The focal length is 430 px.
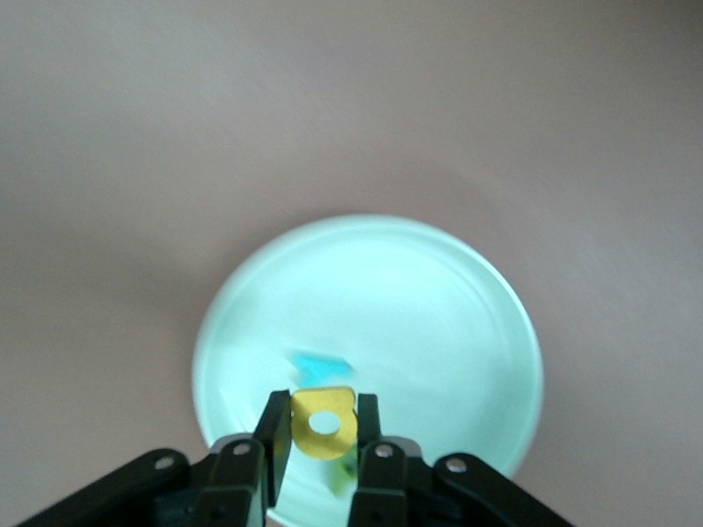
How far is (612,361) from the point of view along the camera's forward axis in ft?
0.890

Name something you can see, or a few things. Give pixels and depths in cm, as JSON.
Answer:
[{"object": "green plate", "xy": [439, 296], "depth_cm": 25.3}]

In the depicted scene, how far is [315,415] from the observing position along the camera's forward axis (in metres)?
0.153

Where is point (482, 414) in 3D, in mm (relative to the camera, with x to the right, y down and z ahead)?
(79, 92, 262)

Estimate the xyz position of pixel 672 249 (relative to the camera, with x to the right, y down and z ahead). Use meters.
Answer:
(0.198, -0.010, 0.261)

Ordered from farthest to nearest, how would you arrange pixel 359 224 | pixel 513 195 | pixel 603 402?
pixel 603 402, pixel 513 195, pixel 359 224

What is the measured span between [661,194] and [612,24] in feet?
0.341

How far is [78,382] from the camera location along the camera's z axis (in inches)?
10.50

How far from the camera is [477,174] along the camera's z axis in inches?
9.92

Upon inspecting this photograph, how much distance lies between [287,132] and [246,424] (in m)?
0.179

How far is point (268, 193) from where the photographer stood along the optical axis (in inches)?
9.89

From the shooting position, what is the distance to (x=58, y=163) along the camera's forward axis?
247mm

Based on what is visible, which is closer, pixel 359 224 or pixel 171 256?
pixel 359 224

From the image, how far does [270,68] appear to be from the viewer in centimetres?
24.1

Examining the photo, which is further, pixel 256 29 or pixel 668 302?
pixel 668 302

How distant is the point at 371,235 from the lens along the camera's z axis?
24.0cm

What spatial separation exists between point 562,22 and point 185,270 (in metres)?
0.264

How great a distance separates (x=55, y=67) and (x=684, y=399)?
43.7 centimetres
